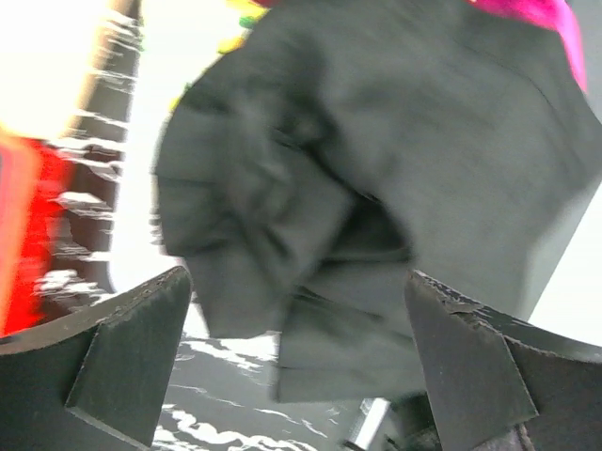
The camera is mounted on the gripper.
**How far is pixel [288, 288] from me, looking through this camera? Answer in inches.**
approx. 10.8 in

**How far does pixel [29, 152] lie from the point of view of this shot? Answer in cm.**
approx. 32.9 cm

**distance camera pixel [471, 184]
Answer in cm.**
approx. 21.8 cm

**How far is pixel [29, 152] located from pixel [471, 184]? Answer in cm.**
approx. 36.8 cm

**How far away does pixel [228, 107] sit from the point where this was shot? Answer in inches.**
approx. 8.8 in

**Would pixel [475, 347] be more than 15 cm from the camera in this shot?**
no

